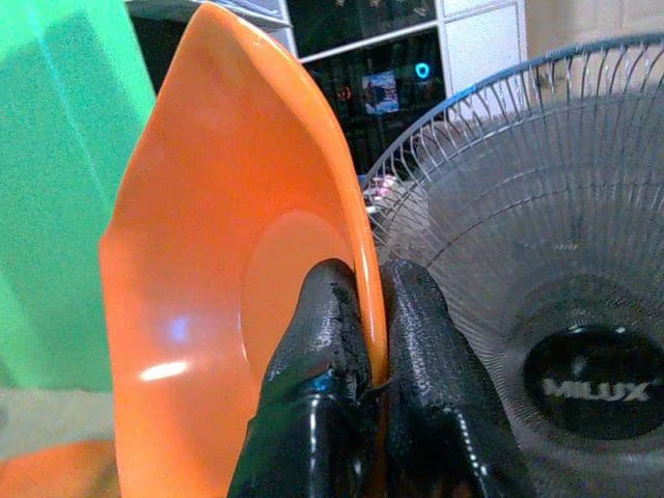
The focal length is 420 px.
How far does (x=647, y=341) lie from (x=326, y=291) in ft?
0.95

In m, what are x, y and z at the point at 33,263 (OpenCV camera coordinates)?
(-0.302, 0.018, 0.424)

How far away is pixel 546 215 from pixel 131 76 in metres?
0.31

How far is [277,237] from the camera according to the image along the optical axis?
6.53 inches

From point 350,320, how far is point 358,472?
22 mm

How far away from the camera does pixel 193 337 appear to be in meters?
0.21

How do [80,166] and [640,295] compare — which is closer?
[640,295]

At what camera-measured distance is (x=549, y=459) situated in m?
0.33

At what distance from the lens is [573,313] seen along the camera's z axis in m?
0.29

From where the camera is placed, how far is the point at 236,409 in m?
0.19

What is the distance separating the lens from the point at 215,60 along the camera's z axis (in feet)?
0.38

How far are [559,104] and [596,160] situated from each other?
4.1 centimetres

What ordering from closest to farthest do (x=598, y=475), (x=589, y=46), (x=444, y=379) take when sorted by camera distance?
(x=444, y=379) → (x=589, y=46) → (x=598, y=475)

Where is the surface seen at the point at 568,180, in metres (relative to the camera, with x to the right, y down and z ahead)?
(0.151, -0.042, 0.268)

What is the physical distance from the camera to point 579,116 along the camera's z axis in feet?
0.83

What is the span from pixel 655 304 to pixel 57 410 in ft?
1.83

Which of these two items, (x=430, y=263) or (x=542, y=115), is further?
(x=430, y=263)

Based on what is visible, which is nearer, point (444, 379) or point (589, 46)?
point (444, 379)

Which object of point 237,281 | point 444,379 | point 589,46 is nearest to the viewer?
point 444,379

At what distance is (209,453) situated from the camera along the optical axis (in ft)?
0.62

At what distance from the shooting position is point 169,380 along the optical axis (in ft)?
0.69

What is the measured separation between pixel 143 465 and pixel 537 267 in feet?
0.87

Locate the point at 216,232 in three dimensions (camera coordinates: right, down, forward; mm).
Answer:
(-52, -5, 191)
